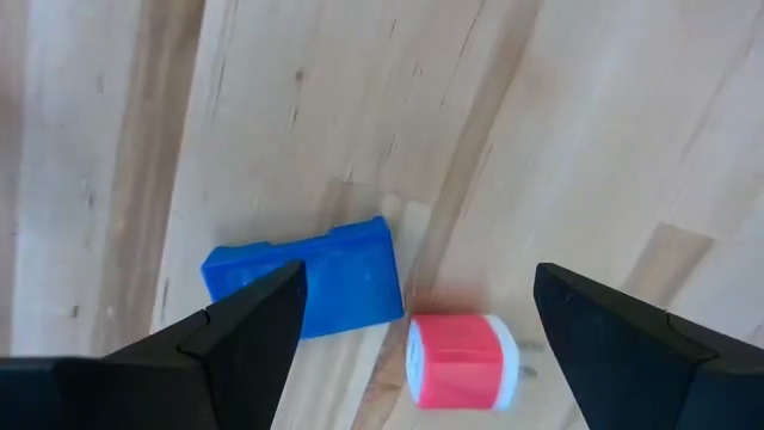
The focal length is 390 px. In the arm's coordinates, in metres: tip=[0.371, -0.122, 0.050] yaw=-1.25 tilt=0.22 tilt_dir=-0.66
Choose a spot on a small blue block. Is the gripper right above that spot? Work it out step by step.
Small blue block: pixel (349, 257)
Spot straight below the gripper: (401, 258)
Offset right in the image ≈ -0.018 m
Offset up in the image ≈ 0.002 m
Image right, in the arm's axes = (cos(yaw), sin(yaw)) = (cos(-1.25), sin(-1.25)) = (0.315, -0.949)
Image up, in the arm's axes = (-sin(yaw), cos(yaw)) = (0.949, 0.315)
Move = offset right * image right + offset up * image up = -0.018 * (0.315, -0.949) + 0.002 * (0.949, 0.315) = (-0.004, 0.018) m
New position = tip + move = (0.371, -0.122) + (-0.004, 0.018) = (0.367, -0.104) m
Length of the move = sqrt((-0.004)^2 + 0.018^2) = 0.018 m
Lined up (within 0.02 m)? 0.018 < 0.02, so yes
